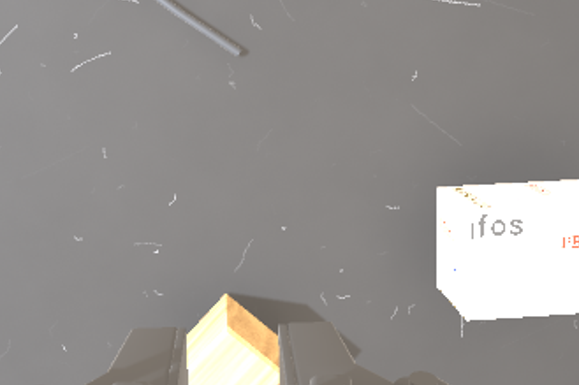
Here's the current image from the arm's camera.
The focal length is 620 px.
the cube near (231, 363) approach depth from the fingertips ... 10 cm
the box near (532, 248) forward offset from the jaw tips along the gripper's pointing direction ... 10 cm
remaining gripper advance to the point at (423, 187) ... 14 cm
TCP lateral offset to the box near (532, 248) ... 11 cm right
